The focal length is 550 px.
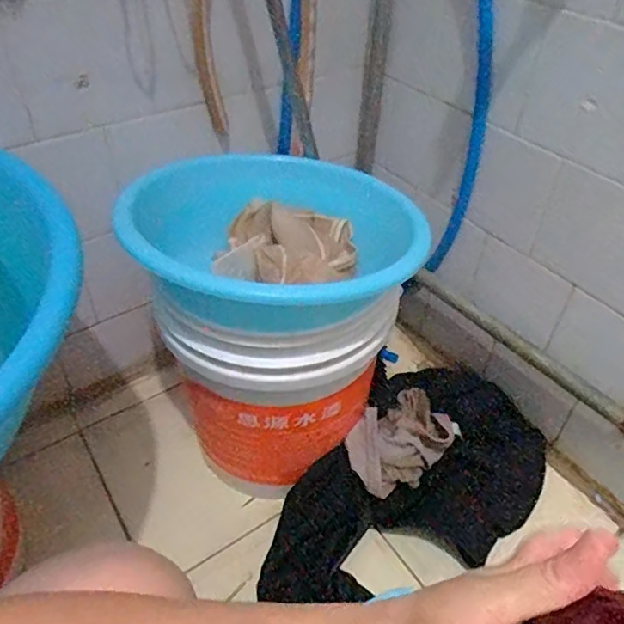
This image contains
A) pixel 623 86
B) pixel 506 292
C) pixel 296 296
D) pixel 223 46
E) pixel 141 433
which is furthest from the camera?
pixel 141 433

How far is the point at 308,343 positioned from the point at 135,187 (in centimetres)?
25.9

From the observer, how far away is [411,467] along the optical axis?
2.422 feet

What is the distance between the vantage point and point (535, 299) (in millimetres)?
789

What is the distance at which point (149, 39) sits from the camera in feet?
2.108

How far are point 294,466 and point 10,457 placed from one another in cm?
44.4

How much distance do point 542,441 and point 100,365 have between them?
0.714m

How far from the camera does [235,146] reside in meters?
0.821

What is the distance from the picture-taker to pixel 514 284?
805 millimetres

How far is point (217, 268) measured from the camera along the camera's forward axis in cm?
57.8

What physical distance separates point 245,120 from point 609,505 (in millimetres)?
776

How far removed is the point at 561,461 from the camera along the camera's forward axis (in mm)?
838

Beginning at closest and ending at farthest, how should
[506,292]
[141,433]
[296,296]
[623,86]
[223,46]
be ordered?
[296,296], [623,86], [223,46], [506,292], [141,433]

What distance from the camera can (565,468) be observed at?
83.6cm

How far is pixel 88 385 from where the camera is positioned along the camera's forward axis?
2.930 ft

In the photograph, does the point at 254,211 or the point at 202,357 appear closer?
the point at 202,357

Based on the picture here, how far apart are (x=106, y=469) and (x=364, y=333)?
534 mm

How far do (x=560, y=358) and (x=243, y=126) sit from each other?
56.8 cm

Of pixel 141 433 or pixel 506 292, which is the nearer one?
pixel 506 292

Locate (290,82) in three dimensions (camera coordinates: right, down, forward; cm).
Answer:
(-3.2, -33.3, 79.6)

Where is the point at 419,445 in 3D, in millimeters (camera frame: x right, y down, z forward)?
(148, 184, 758)

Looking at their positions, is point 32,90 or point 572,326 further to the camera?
point 572,326

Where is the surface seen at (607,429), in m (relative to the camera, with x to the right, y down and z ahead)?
(0.424, 0.168, 0.788)
